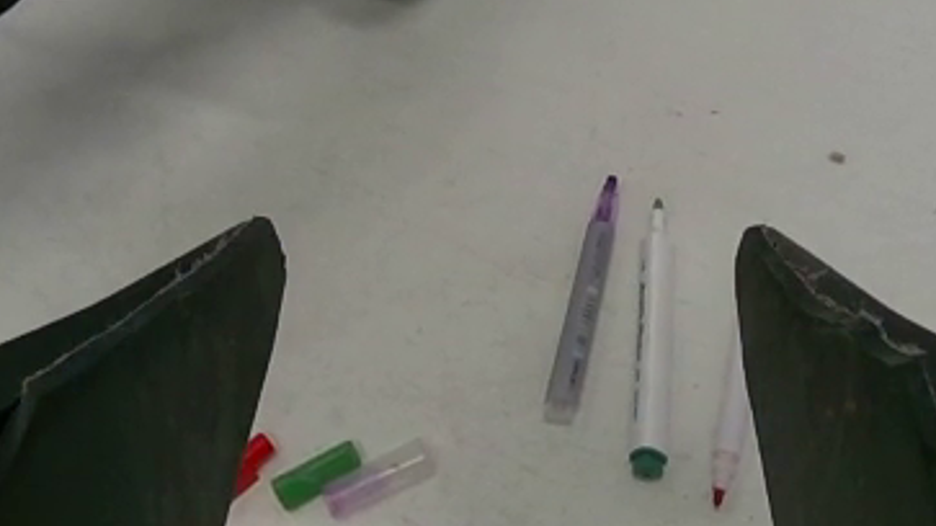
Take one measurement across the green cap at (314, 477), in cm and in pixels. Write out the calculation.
True span ≈ 3.2 cm
Opposite edges: (279, 497), (360, 452)
Span in pixels = √((360 - 279)² + (497 - 452)²) = 93 px
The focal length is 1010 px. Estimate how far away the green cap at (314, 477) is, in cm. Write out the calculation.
Depth = focal length · true span / span in pixels = 1010 · 3.2 / 93 = 34.8 cm
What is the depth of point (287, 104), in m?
0.485
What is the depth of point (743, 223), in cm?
40.0
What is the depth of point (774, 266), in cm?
12.9
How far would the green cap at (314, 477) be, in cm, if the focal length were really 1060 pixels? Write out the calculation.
Depth = focal length · true span / span in pixels = 1060 · 3.2 / 93 = 36.5 cm
